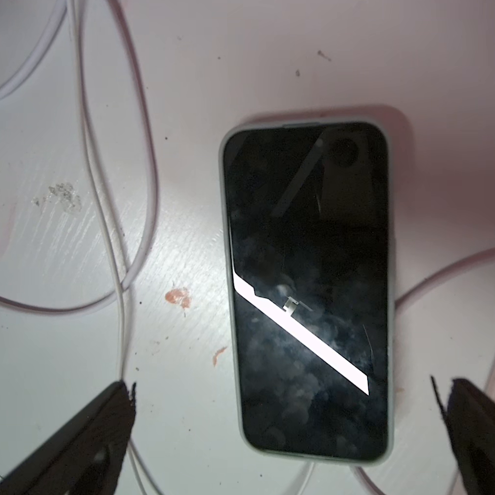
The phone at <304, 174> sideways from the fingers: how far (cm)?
0.8 centimetres to the right.
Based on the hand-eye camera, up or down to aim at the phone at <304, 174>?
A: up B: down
A
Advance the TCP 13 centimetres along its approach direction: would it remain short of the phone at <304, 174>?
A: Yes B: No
B
